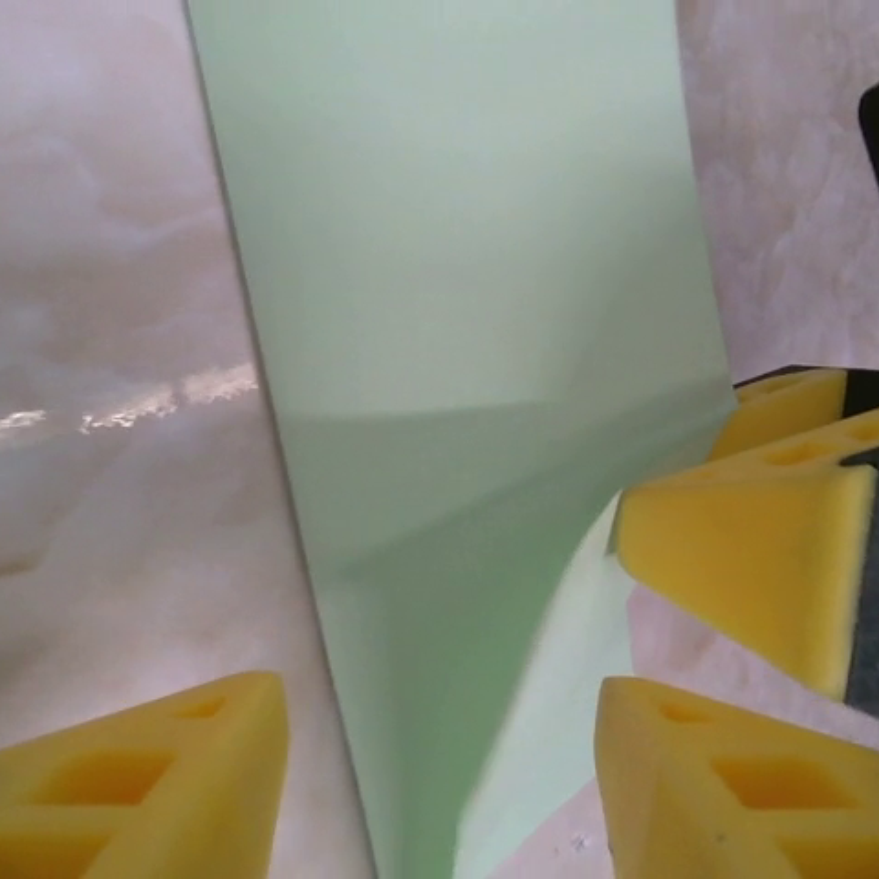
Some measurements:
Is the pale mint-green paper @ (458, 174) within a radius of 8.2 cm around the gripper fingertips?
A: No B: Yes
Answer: A
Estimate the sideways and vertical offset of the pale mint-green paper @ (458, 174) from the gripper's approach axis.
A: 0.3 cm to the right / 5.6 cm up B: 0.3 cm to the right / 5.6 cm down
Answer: A
